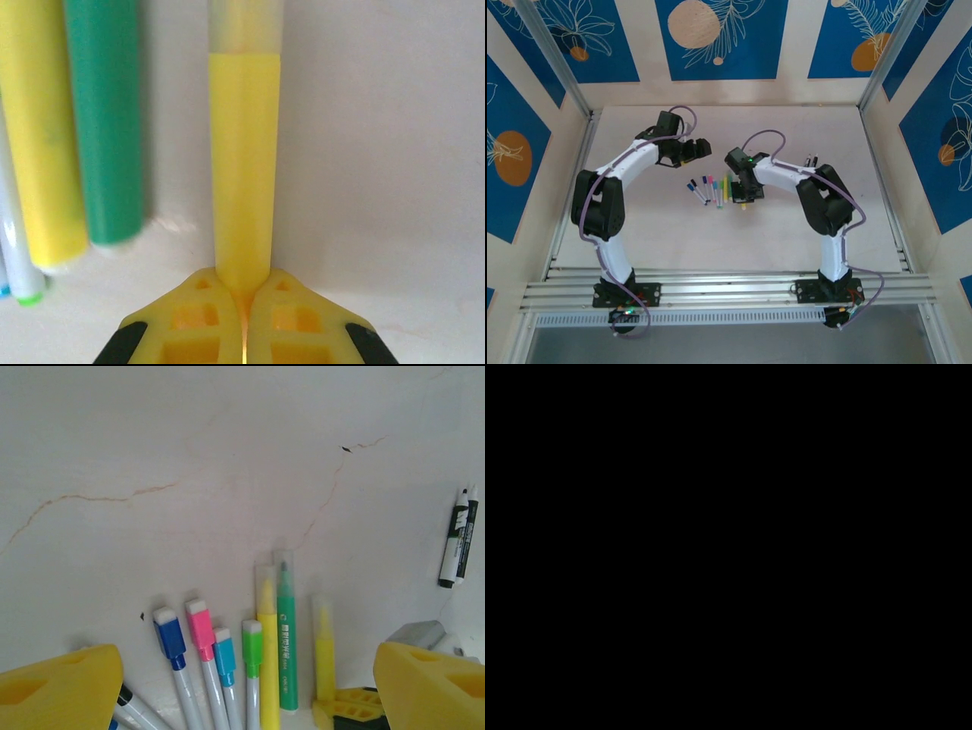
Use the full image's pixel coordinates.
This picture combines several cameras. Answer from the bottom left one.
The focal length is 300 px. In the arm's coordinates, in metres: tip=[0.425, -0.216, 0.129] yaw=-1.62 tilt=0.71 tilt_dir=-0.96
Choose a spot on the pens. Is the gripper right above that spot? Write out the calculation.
Pens: at (286, 631)
Going straight down, the gripper lands at: (149, 600)
Offset right in the image ≈ 0.100 m
Offset up in the image ≈ -0.034 m
Image right, in the arm's axes = (cos(yaw), sin(yaw)) = (cos(-1.62), sin(-1.62)) = (-0.049, -0.999)
Image up, in the arm's axes = (-sin(yaw), cos(yaw)) = (0.999, -0.049)
Move = offset right × image right + offset up × image up = 0.100 × (-0.049, -0.999) + (-0.034) × (0.999, -0.049) = (-0.039, -0.098) m
New position = tip + move = (0.425, -0.216) + (-0.039, -0.098) = (0.386, -0.314) m
Length of the move = √((-0.039)² + (-0.098)²) = 0.105 m
Lined up (within 0.02 m)? 0.105 ≥ 0.02, so no
